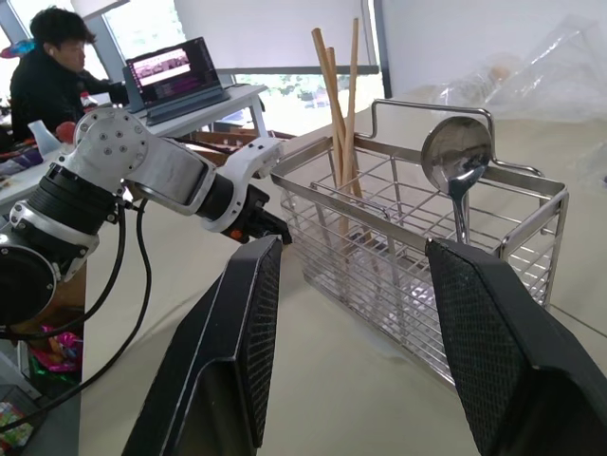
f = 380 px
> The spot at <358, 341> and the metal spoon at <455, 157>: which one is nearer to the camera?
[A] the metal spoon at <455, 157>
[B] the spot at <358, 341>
[A] the metal spoon at <455, 157>
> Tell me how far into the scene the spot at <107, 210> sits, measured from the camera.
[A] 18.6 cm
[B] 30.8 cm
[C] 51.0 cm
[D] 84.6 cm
[B] 30.8 cm
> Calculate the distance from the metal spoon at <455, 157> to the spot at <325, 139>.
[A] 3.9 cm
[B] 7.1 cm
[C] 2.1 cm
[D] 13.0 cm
[D] 13.0 cm
